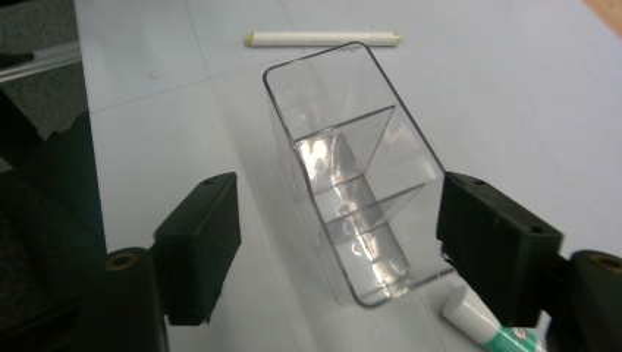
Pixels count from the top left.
Depth-wise, which is further back, the white tube at pixel <481, 320> or the spot at <272, 250>? Format: JSON

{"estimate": "spot at <272, 250>"}

distance from camera to the spot at <211, 57>, in cm? Format: JSON

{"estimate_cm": 29.9}

How far from the camera would you say the spot at <22, 266> is, in cm? Format: JSON

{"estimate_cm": 23.3}

Could you tell me how far apart the spot at <272, 250> and the white tube at pixel <481, 320> really are, in cm? Format: JSON

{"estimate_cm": 14.3}

From the camera, how far is the spot at <313, 35>, in cm? Format: JSON

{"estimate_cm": 30.1}

I'm wondering how far the spot at <211, 57> is from the spot at <348, 74>. Answer in cm. Format: JSON

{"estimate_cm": 16.7}

Estimate the distance from the camera to the spot at <113, 123>. Answer in cm. Format: JSON

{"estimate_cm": 27.2}

From the camera, how far is the spot at <348, 74>, in cm? Format: JSON

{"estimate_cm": 19.0}

